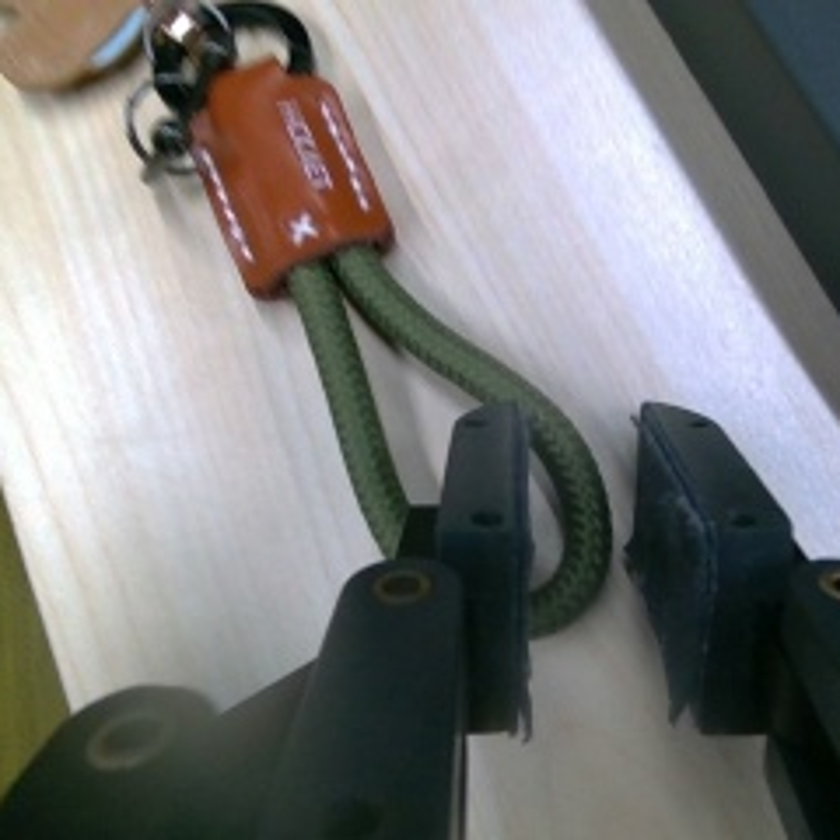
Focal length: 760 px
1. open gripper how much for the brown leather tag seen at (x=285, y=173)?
around 25 mm
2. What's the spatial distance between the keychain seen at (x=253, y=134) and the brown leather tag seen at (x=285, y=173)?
around 9 mm
